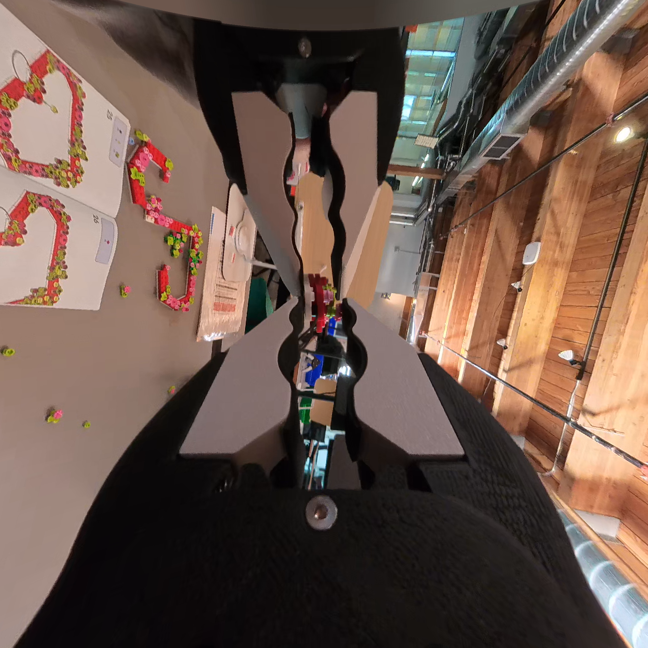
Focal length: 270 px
I'm trying to tell which is farther from the camera, the grey table located at column 123, row 368 or the open instruction booklet located at column 70, row 210.
Comparing the grey table located at column 123, row 368 with the open instruction booklet located at column 70, row 210, the object at greater depth is the grey table.
Depth to the spot at column 599, row 232, please. Report lengths in m.
From where the picture was taken, the spot at column 599, row 232 is about 2.820 m away.
Compute the norm of the vector from the open instruction booklet located at column 70, row 210 to the grey table located at column 123, row 368. Report lengths in m.
As the crow flies, the open instruction booklet located at column 70, row 210 to the grey table located at column 123, row 368 is 0.224 m.
What's the distance to the spot at column 592, row 566 from the camera position in m?
The range from the camera to the spot at column 592, row 566 is 1.502 m.
I'd like the distance from the camera to the spot at column 514, row 158. Report lengths in m.
From the lens, the spot at column 514, row 158 is about 4.237 m away.
Distance of the spot at column 216, row 302 from the lens in m?
Along the camera's viewing axis, the spot at column 216, row 302 is 0.643 m out.
